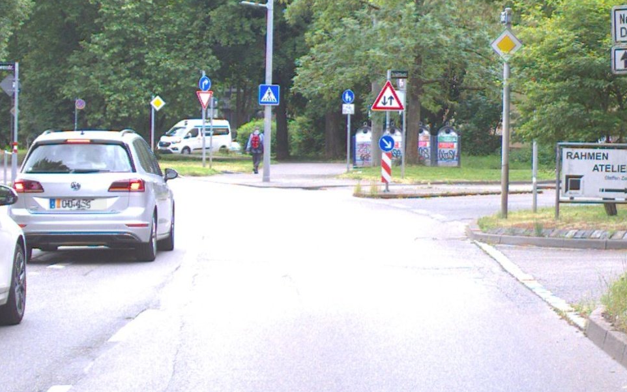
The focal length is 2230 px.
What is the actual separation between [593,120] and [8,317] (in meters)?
19.3

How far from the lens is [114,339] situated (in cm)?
1704

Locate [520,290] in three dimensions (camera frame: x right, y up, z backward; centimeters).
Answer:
(214, -97, -2306)

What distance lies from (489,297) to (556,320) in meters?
2.68

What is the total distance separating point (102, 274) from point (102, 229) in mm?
735

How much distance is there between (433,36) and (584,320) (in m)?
53.5

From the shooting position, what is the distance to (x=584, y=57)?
35705 millimetres

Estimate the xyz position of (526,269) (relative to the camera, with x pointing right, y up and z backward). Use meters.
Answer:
(2.48, -0.86, -26.02)

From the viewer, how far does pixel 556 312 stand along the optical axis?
65.4 feet

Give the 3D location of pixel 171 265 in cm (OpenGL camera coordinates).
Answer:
(-168, -82, -2662)

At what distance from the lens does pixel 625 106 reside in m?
35.8

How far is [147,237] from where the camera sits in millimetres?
26114

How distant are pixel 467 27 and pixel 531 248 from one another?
144 feet

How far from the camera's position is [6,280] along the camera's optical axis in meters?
16.5

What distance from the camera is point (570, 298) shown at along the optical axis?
21001mm

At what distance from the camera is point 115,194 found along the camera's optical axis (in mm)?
26106

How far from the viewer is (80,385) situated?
14.1 m
